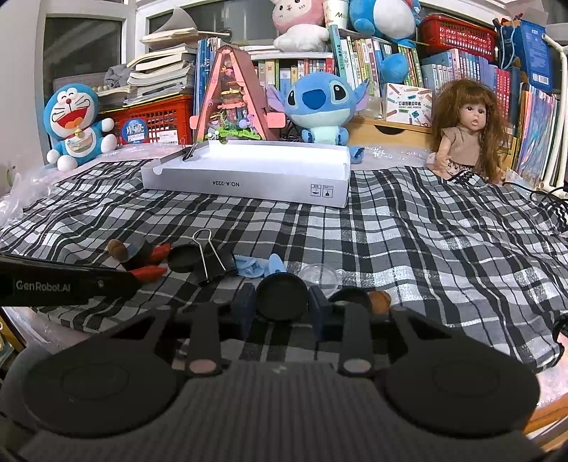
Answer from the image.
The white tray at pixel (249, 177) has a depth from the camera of 314mm.
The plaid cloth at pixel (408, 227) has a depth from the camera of 261mm.
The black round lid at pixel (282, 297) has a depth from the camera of 143mm.
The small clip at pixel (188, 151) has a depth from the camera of 464mm.
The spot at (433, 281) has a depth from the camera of 188mm.
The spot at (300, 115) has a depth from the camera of 496mm.
